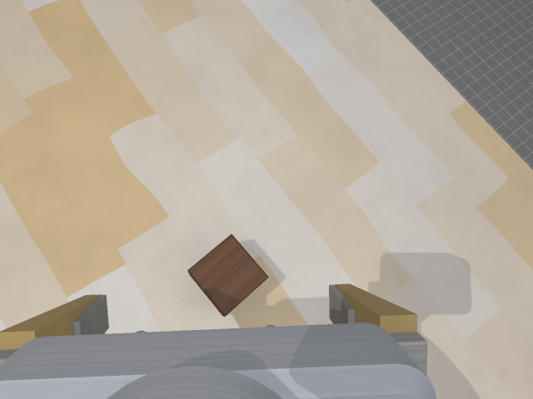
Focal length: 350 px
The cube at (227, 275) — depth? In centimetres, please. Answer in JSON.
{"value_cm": 23.7}
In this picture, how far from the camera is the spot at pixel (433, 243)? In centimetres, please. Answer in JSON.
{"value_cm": 31.2}
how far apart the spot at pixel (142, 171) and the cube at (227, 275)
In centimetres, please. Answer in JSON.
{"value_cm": 12.0}
